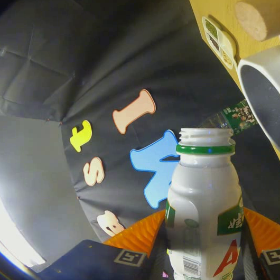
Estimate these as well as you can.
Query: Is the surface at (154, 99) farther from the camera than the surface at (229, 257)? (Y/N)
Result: Y
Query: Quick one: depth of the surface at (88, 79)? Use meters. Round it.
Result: 1.12 m
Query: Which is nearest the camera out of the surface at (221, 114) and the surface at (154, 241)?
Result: The surface at (154, 241)
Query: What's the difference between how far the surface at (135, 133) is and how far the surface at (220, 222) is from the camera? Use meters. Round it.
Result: 0.86 m
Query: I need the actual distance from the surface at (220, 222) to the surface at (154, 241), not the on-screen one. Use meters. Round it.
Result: 0.04 m
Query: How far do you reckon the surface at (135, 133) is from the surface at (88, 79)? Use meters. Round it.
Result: 0.59 m
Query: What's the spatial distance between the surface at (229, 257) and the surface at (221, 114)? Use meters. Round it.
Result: 0.30 m
